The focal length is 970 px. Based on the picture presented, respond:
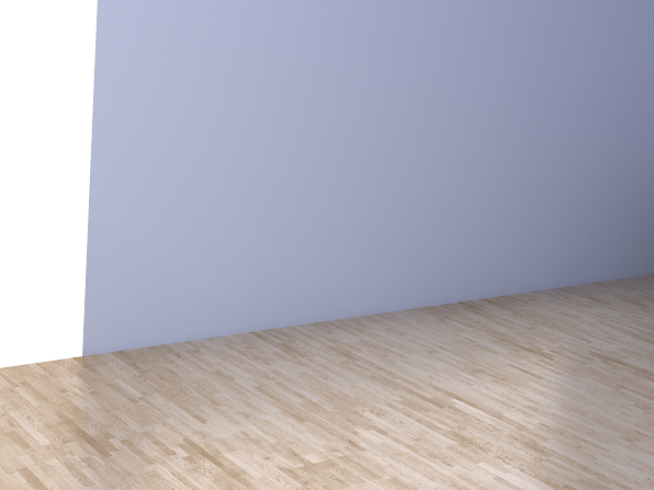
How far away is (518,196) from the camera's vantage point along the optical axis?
5.37 m

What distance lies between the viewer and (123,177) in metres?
3.91

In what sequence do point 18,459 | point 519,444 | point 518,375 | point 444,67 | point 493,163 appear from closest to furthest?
point 18,459
point 519,444
point 518,375
point 444,67
point 493,163

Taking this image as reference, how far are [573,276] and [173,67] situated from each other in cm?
298

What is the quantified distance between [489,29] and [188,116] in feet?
5.85

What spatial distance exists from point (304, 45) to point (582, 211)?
90.2 inches

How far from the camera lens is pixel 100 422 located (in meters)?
3.36

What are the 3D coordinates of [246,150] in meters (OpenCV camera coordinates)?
(-0.35, -0.41, 4.22)

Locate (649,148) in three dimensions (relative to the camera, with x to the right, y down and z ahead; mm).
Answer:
(2035, -610, 6023)

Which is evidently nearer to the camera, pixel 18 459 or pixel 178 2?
pixel 18 459

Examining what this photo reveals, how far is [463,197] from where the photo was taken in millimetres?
5103

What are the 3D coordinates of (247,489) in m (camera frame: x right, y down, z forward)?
(-0.24, 0.73, 2.96)

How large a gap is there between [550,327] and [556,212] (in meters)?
0.94

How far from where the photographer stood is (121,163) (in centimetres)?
389

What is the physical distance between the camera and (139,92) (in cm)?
386

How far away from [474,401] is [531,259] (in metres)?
1.92

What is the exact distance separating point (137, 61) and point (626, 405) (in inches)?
93.8

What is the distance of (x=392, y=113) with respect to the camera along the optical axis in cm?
467

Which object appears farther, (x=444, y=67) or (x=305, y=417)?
(x=444, y=67)

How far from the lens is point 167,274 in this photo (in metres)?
4.12

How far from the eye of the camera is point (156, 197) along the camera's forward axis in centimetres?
401

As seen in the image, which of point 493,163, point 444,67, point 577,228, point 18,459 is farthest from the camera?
point 577,228

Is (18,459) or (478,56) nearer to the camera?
(18,459)
